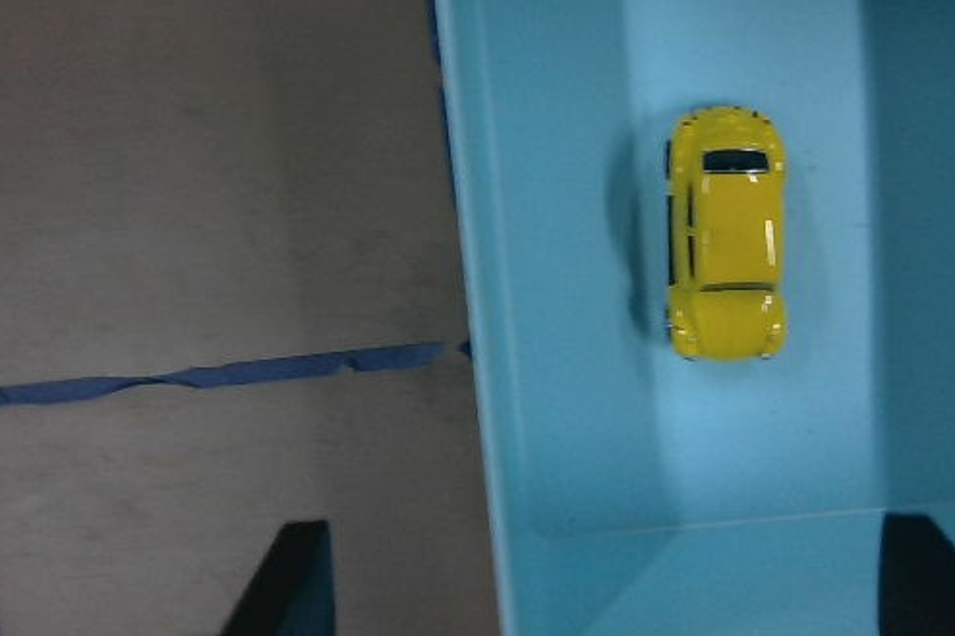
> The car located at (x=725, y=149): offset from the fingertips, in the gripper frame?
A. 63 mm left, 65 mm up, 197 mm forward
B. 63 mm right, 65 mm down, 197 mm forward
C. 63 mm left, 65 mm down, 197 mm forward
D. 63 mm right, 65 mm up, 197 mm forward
D
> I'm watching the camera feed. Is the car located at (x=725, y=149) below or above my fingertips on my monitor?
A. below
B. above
B
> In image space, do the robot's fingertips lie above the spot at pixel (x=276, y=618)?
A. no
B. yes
B
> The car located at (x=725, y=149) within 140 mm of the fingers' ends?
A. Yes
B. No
B
